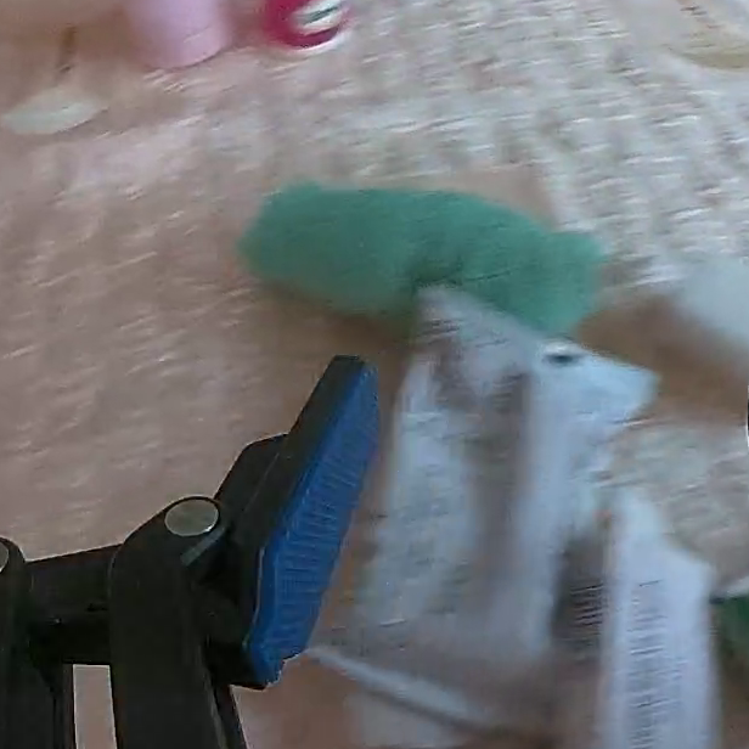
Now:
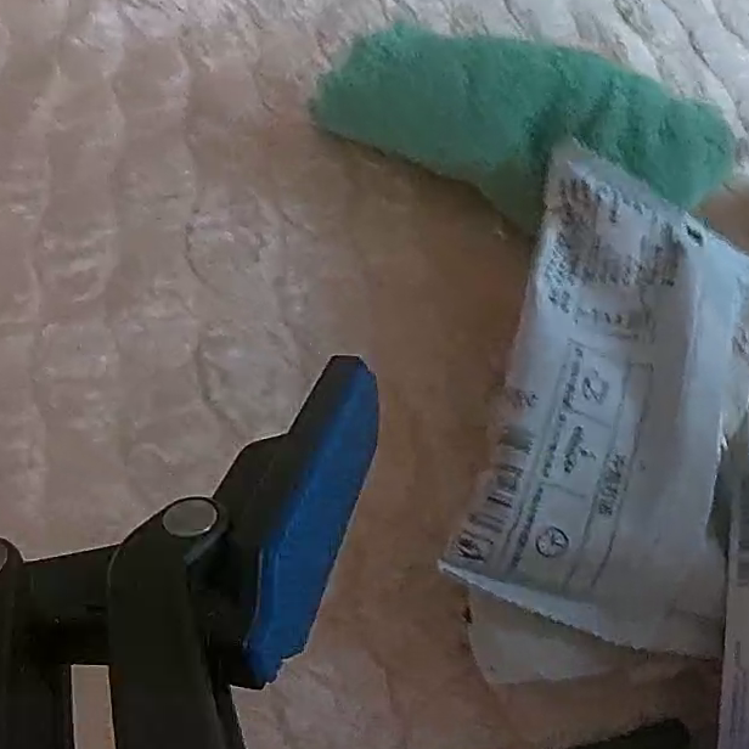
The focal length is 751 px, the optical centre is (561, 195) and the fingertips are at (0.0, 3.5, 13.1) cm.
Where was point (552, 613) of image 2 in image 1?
[411, 693]
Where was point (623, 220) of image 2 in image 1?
[477, 355]
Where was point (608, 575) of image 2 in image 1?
[459, 664]
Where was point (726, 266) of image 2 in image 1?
[594, 384]
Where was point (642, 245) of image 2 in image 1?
[495, 376]
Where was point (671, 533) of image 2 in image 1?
[510, 630]
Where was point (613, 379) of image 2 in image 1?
[464, 496]
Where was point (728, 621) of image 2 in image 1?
[566, 710]
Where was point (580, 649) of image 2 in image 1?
[436, 725]
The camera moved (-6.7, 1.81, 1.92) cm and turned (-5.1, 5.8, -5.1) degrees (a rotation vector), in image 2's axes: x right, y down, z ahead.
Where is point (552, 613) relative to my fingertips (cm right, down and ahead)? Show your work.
Same point in image 1: (411, 693)
Lens distortion: too large to triangulate
Estimated depth ≈ 15.3 cm
Right of the camera ≈ -0.2 cm
Down from the camera ≈ 9.6 cm
Offset = (right, down, depth) - fingertips = (-0.2, 9.6, 15.3) - (0.0, 3.5, 13.1) = (-0.2, 6.1, 2.2) cm
Between the fingers? no
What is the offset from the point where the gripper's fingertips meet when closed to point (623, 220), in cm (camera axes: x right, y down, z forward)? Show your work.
Same point in image 1: (477, 355)
Lens distortion: small
Without the rotation = (477, 355) rotated by (5.1, -5.8, 5.1) degrees = (390, 277)
Parallax in x = 390 - 623 = -233 px
Pixels from centre = 390 - 561 = -171 px
Depth = (focal length · move right - pixels from centre · move ahead) / parallax = (751 · (-6.7) - (-171) · 1.92) / (-233) = (-5031.7 - (-328.32)) / (-233) = -4703.38 / (-233) = 20.2 cm
Right of the camera = (x - centre x) · depth / focal length = (623 - 561) · 20.2 / 751 = 1.7 cm
Down from the camera = (y - centre y) · depth / focal length = (220 - 195) · 20.2 / 751 = 0.7 cm
Offset = (right, down, depth) - fingertips = (1.7, 0.7, 20.2) - (0.0, 3.5, 13.1) = (1.7, -2.8, 7.1) cm
Between the fingers? no
